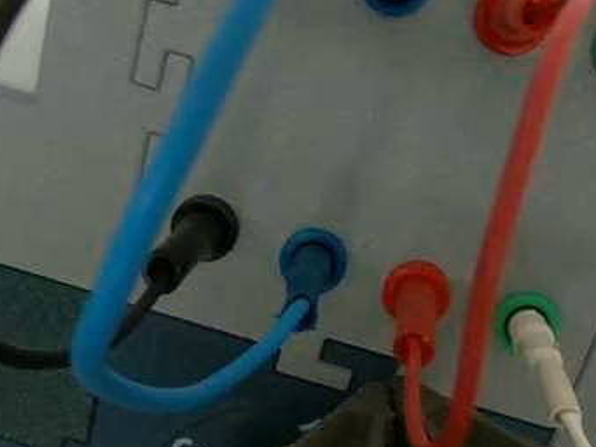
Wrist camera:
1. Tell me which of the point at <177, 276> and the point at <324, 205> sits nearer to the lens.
The point at <177, 276>.
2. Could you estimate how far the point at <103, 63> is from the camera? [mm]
149 millimeters.
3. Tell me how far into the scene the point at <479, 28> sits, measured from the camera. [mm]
135 millimeters.
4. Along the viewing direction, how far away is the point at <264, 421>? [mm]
162 millimeters.
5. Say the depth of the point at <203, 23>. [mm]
144 millimeters.
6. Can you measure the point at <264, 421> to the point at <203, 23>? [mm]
84 millimeters.
